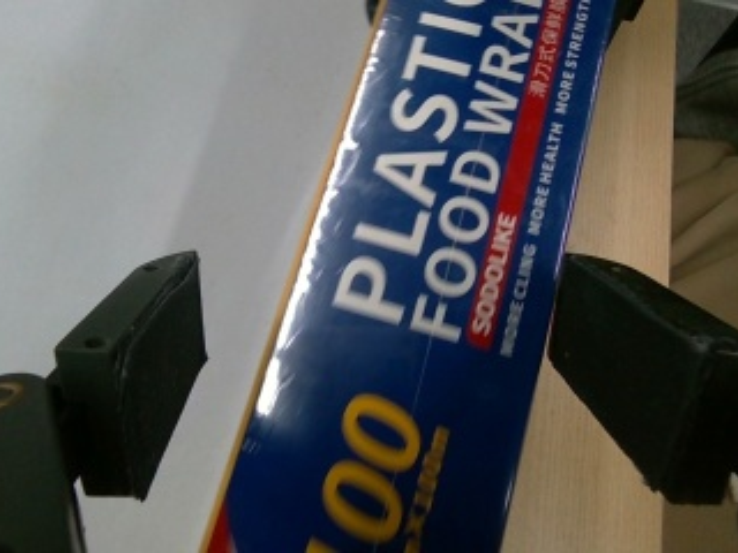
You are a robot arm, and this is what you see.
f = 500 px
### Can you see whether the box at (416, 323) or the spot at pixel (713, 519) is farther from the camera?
The spot at pixel (713, 519)

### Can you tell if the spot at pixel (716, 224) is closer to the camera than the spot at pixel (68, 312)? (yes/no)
No

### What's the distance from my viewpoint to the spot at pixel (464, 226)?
10.3 cm

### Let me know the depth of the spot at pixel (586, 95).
11.1 cm

